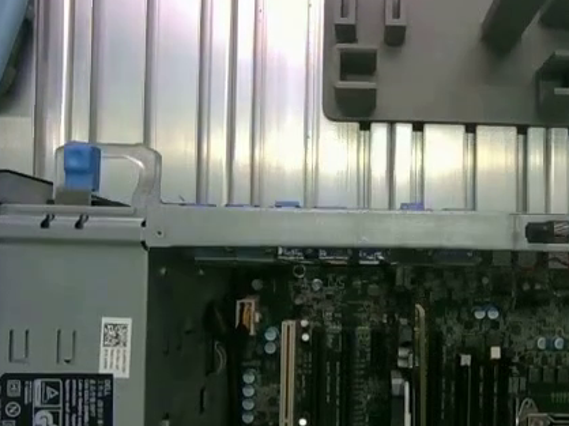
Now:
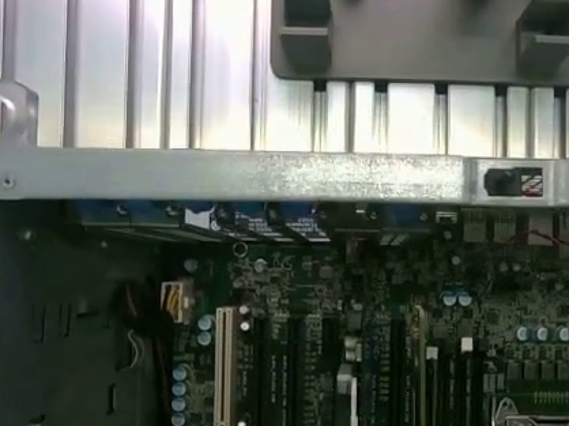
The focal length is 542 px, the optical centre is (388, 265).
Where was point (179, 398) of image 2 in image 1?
[248, 398]
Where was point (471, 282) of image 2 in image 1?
[498, 298]
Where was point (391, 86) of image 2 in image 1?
[426, 126]
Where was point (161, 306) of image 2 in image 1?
[237, 321]
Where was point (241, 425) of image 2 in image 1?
[302, 422]
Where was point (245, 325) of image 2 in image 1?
[305, 337]
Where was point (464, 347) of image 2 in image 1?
[493, 355]
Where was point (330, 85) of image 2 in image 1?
[373, 125]
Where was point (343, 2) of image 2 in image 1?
[385, 54]
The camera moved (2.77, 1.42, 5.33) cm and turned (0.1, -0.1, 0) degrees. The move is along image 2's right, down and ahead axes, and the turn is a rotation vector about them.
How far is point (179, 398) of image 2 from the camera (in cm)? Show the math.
Same point in image 1: (248, 398)
Lens distortion: small
Without the rotation = (248, 398) rotated by (-0.1, 0.1, 0) degrees = (249, 399)
Shift in x = 249 − 179 = 70 px
Pixels from centre = 249 − 388 = -139 px
Depth = (focal length × move right − pixels from centre × move ahead) / shift = (542 × 2.77 − (-139) × 5.33) / 70 = (1501.34 − (-740.87)) / 70 = 2242.21 / 70 = 32.0 cm
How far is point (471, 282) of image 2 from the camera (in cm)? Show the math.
Same point in image 1: (498, 298)
Lens distortion: small
Without the rotation = (498, 298) rotated by (-0.1, 0.1, 0) degrees = (499, 299)
Shift in x = 499 − 471 = 28 px
Pixels from centre = 499 − 388 = 111 px
Depth = (focal length × move right − pixels from centre × move ahead) / shift = (542 × 2.77 − 111 × 5.33) / 28 = (1501.34 − 591.63) / 28 = 909.71 / 28 = 32.5 cm
